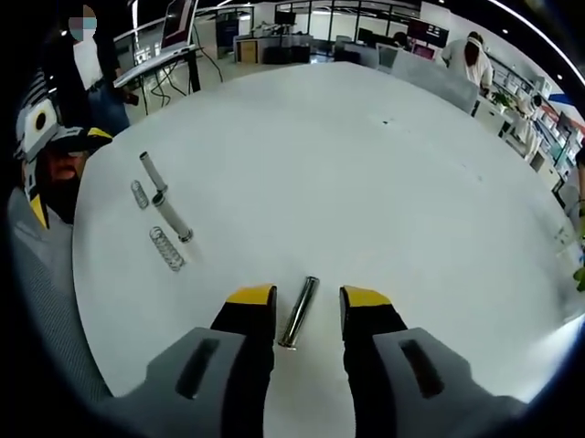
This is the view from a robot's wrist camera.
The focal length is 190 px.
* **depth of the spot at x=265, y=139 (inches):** 11.3
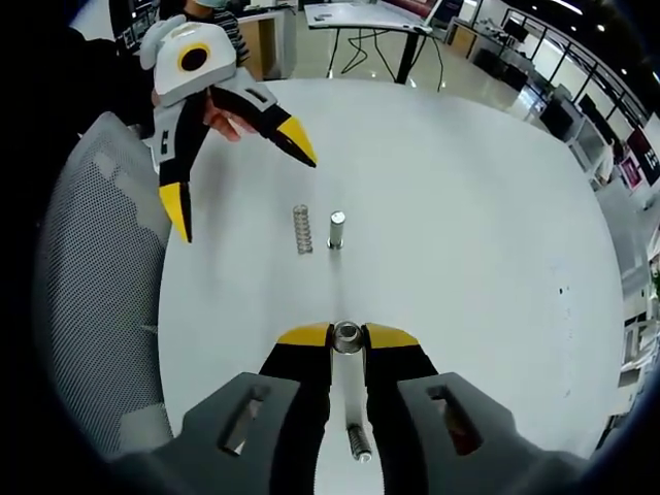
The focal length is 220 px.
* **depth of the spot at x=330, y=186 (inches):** 10.4
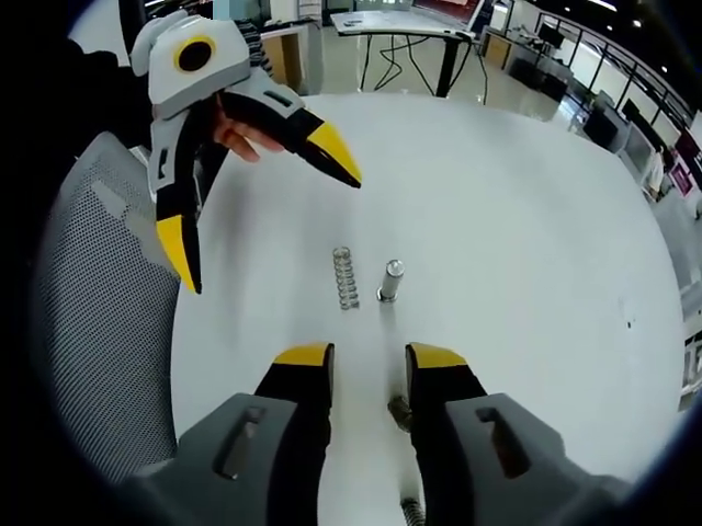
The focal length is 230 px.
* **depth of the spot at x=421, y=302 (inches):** 7.4
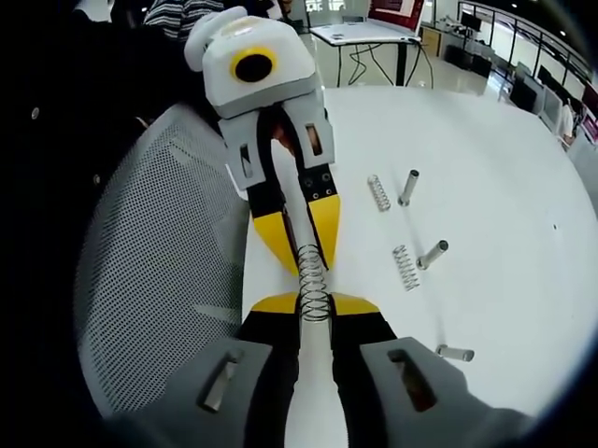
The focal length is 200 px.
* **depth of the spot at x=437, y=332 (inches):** 6.1
